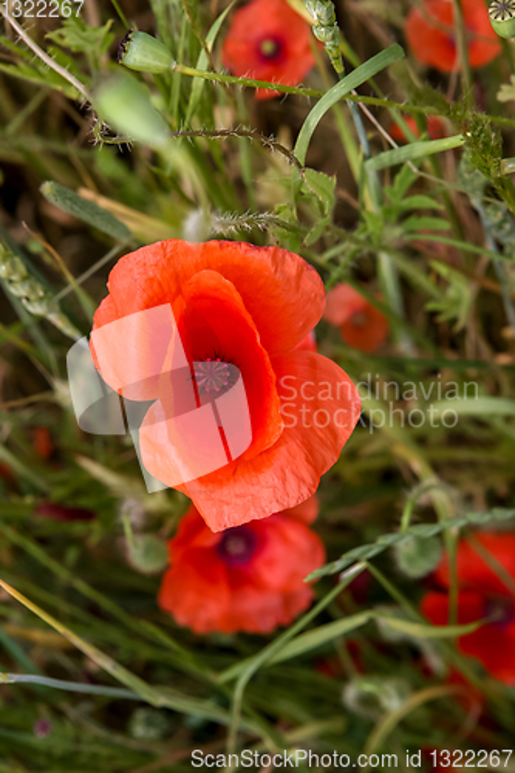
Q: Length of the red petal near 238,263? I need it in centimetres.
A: 5.6 centimeters
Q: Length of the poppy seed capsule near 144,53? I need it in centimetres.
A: 1.4 centimeters
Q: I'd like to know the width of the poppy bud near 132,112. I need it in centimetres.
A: 1.0 centimeters
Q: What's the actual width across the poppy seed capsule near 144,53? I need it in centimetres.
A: 0.9 centimeters
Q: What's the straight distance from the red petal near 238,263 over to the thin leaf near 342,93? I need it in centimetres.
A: 5.3 centimeters
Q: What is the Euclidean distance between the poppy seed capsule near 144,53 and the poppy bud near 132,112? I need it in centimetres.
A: 4.8 centimeters
